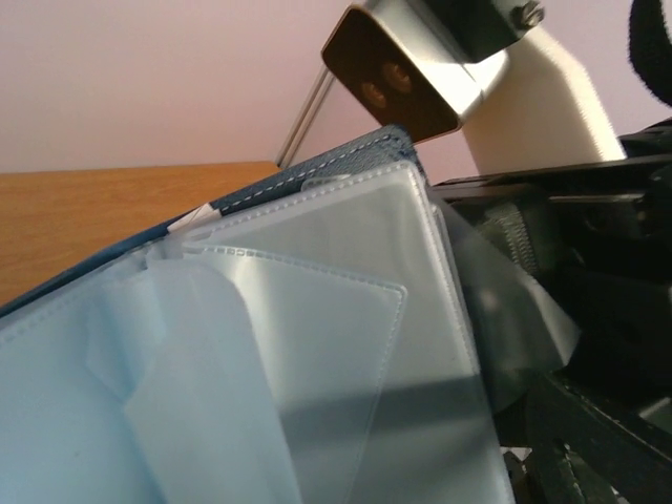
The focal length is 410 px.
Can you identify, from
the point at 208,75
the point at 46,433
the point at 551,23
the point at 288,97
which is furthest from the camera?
the point at 288,97

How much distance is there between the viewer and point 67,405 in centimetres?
7.2

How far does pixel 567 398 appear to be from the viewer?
0.078 meters

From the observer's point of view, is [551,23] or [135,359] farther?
[551,23]

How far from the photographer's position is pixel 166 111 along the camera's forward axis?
686 millimetres

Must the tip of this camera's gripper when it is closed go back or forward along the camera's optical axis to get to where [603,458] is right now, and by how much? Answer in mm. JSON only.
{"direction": "back", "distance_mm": 27}

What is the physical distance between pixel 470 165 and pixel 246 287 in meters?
0.765

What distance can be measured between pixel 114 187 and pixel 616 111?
0.767 m

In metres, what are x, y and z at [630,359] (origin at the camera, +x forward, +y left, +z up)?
(0.093, -0.068, -0.025)

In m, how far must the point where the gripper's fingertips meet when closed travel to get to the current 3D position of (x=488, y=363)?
0.037

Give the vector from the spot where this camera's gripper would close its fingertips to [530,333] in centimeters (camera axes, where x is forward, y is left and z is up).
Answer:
(0.0, -4.6, 1.4)

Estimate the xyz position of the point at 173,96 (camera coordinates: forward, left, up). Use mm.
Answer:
(675, 263, 253)

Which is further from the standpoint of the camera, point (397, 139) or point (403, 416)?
point (397, 139)

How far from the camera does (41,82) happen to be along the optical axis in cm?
51.9

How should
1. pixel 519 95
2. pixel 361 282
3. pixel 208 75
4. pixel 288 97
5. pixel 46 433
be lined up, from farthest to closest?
pixel 288 97 > pixel 208 75 > pixel 519 95 > pixel 361 282 > pixel 46 433

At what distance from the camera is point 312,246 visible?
0.089m

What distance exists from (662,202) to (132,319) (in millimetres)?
104

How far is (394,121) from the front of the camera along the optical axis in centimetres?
12.8

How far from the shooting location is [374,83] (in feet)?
0.389

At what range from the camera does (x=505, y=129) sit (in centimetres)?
12.3

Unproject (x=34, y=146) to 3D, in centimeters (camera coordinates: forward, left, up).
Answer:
(56.7, 41.6, 14.3)

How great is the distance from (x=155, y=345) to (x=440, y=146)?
0.799 meters

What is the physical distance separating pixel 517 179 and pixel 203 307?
0.300ft

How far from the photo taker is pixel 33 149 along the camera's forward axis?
0.568 metres

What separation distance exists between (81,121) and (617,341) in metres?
0.689

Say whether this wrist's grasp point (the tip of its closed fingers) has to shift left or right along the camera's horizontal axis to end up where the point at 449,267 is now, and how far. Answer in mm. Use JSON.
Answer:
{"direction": "right", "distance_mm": 25}

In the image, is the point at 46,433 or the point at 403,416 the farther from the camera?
the point at 403,416
